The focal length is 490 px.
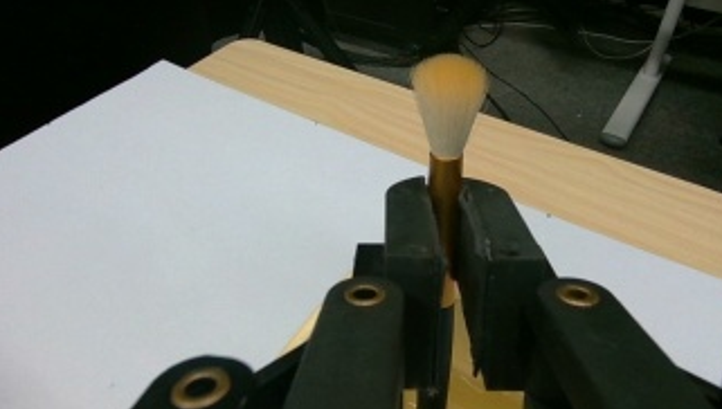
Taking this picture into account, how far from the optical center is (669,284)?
269 mm

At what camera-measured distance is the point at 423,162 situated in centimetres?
39.2

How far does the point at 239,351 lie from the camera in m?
0.273

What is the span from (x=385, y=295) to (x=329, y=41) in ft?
4.861

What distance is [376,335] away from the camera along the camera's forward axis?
62mm

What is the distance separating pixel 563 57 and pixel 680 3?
0.403 meters

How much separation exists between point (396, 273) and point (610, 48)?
1.842m

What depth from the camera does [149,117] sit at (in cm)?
43.1

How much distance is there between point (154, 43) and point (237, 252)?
1143 millimetres

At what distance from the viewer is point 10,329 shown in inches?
11.75

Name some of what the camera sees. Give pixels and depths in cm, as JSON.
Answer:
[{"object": "brush", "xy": [446, 91], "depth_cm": 8.9}]

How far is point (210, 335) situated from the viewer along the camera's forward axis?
28.1 centimetres

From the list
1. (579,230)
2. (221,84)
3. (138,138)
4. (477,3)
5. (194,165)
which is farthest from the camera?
(477,3)

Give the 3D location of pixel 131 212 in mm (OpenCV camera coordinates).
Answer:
(-159, 5, 355)

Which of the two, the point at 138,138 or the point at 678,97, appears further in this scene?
the point at 678,97

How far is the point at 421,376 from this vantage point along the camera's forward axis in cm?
8.0

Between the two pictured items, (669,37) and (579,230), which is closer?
(579,230)

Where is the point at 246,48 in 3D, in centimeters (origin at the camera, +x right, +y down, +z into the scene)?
(-12.6, -17.3, 54.5)
